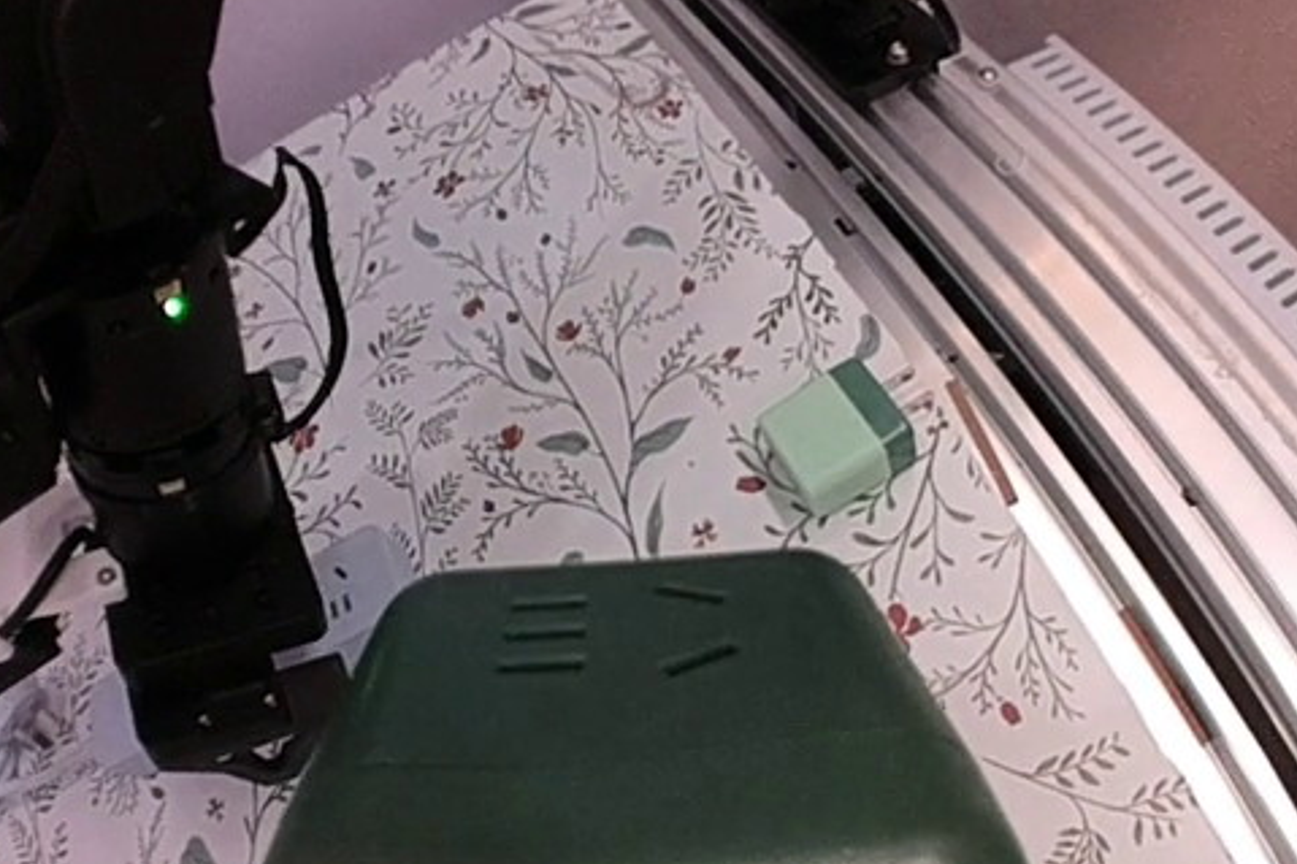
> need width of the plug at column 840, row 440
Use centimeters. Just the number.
4.8
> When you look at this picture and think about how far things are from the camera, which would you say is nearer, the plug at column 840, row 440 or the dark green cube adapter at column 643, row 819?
dark green cube adapter
